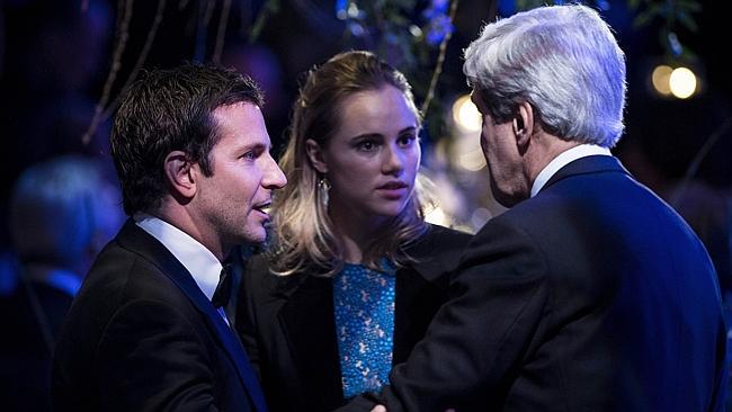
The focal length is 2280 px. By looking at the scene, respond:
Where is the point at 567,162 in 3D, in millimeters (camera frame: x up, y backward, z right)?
(93, -4867, 429)

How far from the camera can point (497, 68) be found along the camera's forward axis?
4984 mm

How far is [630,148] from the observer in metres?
8.06

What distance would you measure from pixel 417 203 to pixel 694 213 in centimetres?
126

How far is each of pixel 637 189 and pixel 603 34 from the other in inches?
15.2

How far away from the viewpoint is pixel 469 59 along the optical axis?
205 inches

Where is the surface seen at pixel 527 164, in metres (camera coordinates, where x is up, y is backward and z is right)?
(0.09, -4.99, 0.35)

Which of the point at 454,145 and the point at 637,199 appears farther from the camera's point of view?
the point at 454,145

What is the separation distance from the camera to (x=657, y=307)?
456cm

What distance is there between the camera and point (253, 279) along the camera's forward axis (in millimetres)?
6648

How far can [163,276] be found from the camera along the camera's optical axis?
4.74 meters

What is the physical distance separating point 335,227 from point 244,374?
1.86 m

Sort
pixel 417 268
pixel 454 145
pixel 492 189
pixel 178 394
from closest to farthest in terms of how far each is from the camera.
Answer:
pixel 178 394 < pixel 492 189 < pixel 417 268 < pixel 454 145

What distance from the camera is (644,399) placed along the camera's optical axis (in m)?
4.58

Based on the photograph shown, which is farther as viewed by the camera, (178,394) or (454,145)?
(454,145)

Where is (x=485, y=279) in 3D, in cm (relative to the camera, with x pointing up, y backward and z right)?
(-15, -465, 24)

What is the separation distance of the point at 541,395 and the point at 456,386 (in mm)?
209

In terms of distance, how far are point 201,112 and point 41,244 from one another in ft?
9.50

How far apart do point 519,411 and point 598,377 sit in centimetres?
19

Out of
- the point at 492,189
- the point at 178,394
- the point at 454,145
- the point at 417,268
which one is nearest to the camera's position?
the point at 178,394

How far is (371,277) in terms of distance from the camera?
655 cm

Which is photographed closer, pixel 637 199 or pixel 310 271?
pixel 637 199

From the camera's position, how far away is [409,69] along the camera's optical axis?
7512mm
